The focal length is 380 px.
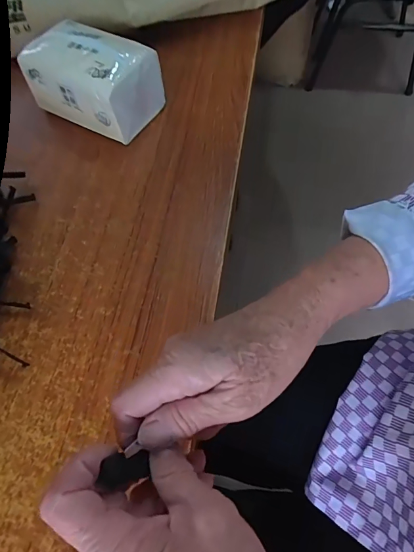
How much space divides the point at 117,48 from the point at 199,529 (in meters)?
0.43

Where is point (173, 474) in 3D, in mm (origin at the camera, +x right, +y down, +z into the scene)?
(-18, 105, 201)

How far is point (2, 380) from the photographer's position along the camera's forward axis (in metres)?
0.31

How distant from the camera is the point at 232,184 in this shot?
0.40m

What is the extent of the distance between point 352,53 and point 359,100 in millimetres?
170

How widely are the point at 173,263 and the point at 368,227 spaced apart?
0.17 m

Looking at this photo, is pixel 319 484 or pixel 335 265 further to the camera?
pixel 319 484

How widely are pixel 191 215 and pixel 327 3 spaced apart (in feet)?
5.26

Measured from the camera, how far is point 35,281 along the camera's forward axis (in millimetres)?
354

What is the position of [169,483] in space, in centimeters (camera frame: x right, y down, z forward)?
(-1.9, 10.7, 19.6)

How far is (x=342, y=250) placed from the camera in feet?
0.83

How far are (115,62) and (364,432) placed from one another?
433 mm

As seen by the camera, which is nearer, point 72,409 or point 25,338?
point 72,409

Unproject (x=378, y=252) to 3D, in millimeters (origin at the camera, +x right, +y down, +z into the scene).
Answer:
(113, -16, 250)

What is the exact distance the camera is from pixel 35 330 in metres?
0.33

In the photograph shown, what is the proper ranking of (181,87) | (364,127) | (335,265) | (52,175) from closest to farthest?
(335,265)
(52,175)
(181,87)
(364,127)

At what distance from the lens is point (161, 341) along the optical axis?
32.0cm

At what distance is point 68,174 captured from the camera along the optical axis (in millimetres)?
416

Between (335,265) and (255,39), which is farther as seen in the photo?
(255,39)

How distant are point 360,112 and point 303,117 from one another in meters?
0.20

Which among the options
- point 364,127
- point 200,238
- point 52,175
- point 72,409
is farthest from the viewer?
point 364,127

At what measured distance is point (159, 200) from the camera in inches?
15.62

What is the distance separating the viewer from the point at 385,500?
31.5 cm
